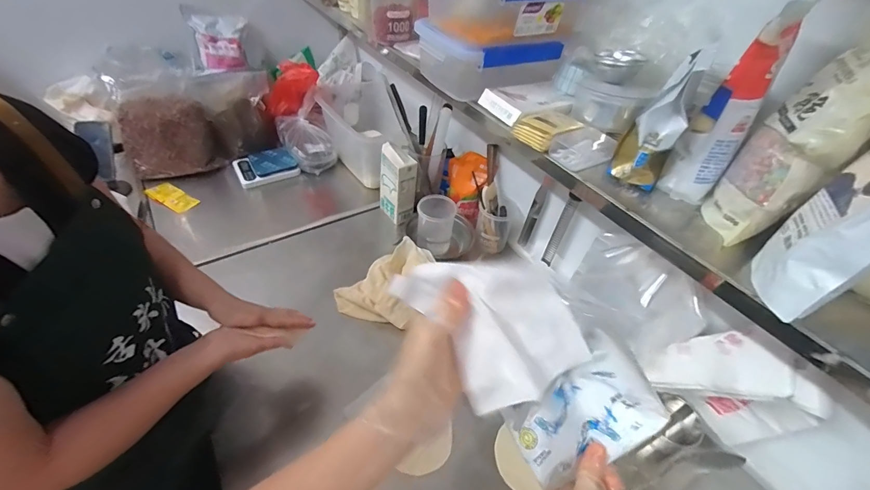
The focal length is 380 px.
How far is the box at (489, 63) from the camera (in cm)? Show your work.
Edge pixels: (415, 31), (561, 56)
True span: about 27.1 cm
Span in pixels = sqrt((561 - 415)^2 + (56 - 31)^2) = 148 px
Depth = focal length * true span / span in pixels = 380 * 27.1 / 148 = 69.6 cm
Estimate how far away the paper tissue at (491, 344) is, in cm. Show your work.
Edge pixels: (439, 262), (537, 401)
True span: about 15.2 cm
Span in pixels = sqrt((537 - 439)^2 + (401 - 262)^2) = 170 px
Depth = focal length * true span / span in pixels = 380 * 15.2 / 170 = 34.0 cm
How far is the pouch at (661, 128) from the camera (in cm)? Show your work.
Edge pixels: (702, 49), (625, 183)
True span: about 19.5 cm
Span in pixels = sqrt((702 - 625)^2 + (183 - 49)^2) = 155 px
Depth = focal length * true span / span in pixels = 380 * 19.5 / 155 = 47.8 cm
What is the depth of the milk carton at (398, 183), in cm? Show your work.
Edge pixels: (399, 148), (394, 223)
True span: about 21.0 cm
Span in pixels = sqrt((399 - 394)^2 + (223 - 148)^2) = 75 px
Depth = focal length * true span / span in pixels = 380 * 21.0 / 75 = 106.4 cm
